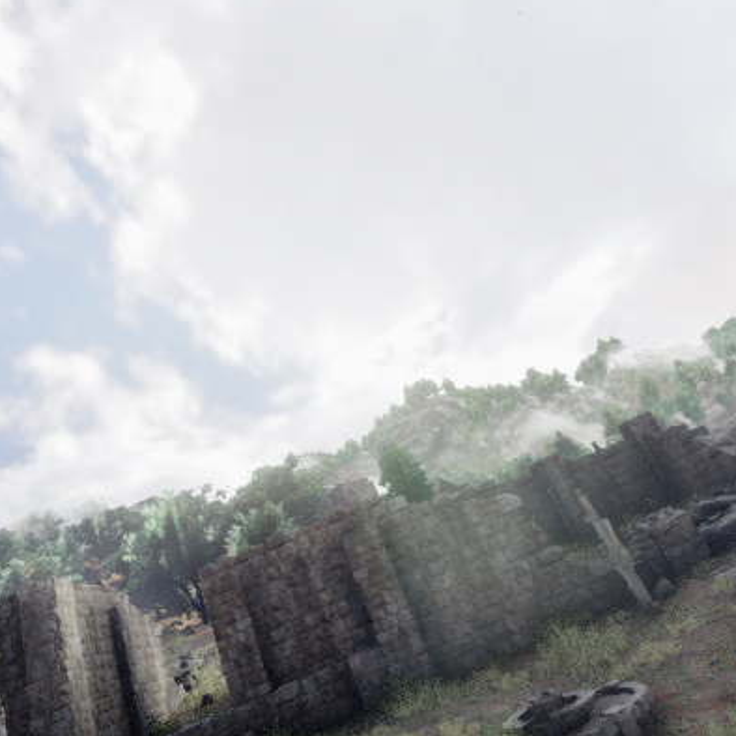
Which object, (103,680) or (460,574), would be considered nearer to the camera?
(460,574)

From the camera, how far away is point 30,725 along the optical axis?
60.6 ft

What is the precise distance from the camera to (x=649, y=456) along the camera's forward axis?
1182 inches

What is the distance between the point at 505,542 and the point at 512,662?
351cm

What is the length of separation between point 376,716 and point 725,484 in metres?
16.3

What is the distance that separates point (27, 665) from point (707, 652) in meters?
19.5

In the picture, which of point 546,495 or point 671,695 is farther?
point 546,495

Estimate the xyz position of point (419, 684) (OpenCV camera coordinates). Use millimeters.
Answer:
(1347, 8945, 17502)

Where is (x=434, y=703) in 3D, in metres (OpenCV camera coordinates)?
(1.74, 9.31, 17.27)

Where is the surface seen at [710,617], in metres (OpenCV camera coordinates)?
(8.16, 6.02, 15.45)

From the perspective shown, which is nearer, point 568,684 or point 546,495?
point 568,684

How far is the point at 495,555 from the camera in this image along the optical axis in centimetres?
2045

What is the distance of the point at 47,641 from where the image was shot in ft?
63.7

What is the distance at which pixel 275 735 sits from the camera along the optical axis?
18852 mm

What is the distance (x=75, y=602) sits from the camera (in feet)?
71.7

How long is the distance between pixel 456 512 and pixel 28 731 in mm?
15366

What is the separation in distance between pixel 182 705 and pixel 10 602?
39.5ft

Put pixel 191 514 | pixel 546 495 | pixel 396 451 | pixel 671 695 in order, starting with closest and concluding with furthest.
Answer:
pixel 671 695
pixel 546 495
pixel 396 451
pixel 191 514

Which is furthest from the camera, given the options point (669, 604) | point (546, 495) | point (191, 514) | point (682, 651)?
point (191, 514)

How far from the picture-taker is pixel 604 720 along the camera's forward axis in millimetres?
11573

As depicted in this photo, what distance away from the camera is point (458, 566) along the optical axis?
20407 mm

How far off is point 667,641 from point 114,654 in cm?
1981

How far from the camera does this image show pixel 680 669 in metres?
14.0
